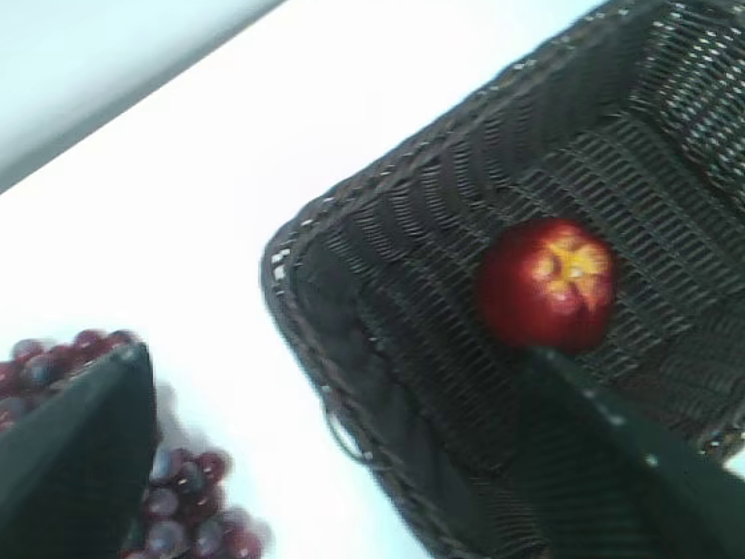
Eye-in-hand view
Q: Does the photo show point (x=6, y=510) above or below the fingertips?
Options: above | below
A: below
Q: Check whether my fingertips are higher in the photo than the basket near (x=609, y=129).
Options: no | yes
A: no
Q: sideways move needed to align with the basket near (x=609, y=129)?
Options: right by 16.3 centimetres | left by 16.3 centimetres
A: right by 16.3 centimetres
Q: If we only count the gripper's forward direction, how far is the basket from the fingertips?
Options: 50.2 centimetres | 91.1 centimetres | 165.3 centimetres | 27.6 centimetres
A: 27.6 centimetres
